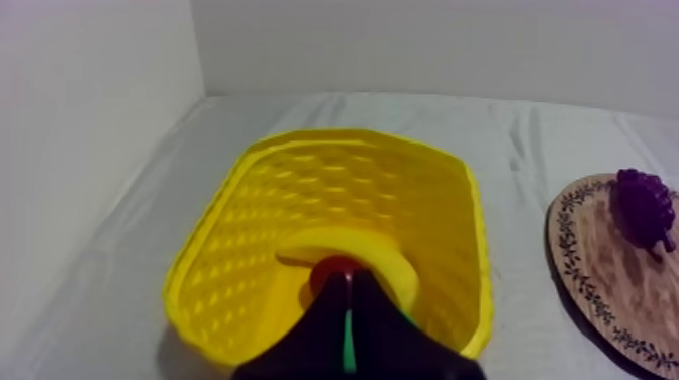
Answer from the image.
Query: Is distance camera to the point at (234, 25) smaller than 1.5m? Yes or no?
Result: yes
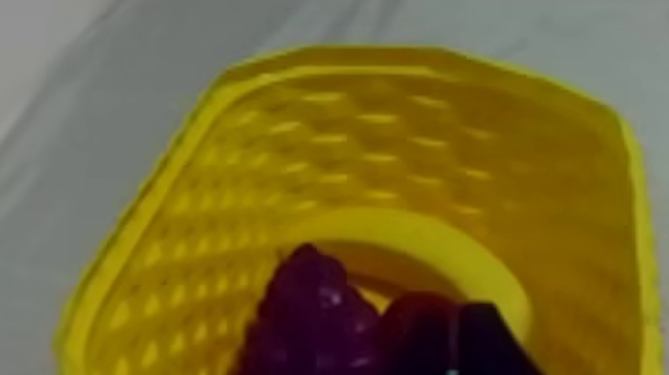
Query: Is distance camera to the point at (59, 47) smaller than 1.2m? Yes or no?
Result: yes
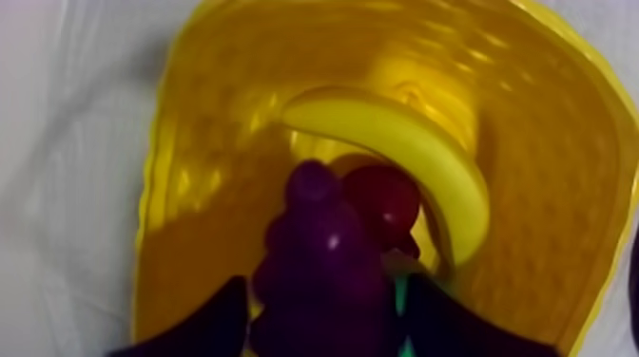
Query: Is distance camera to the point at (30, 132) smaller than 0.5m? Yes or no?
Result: yes
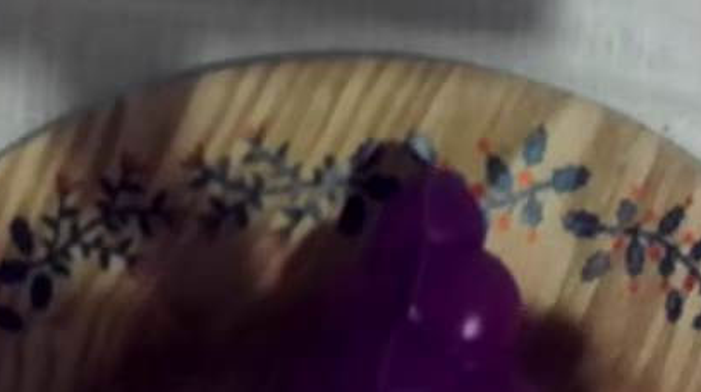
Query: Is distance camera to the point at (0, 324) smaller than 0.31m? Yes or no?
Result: yes
